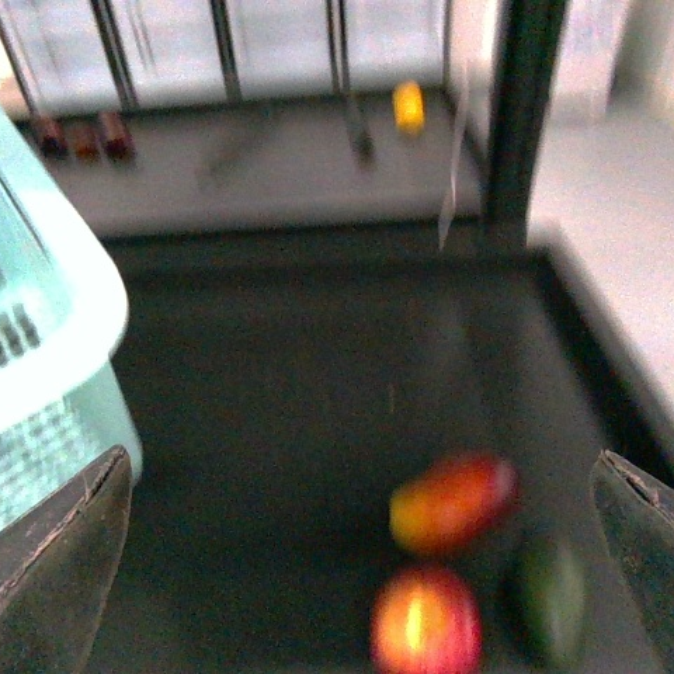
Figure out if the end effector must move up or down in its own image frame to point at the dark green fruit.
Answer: down
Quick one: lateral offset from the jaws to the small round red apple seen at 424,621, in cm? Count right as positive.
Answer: 6.7
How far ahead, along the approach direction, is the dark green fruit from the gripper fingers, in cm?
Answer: 19.4
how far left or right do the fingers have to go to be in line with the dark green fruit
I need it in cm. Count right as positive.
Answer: 16.4
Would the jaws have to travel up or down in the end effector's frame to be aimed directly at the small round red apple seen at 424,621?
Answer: down
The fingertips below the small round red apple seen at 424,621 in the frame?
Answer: nope
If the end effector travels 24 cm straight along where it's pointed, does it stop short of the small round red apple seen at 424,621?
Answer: nope
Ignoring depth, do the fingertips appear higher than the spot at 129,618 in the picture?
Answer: yep
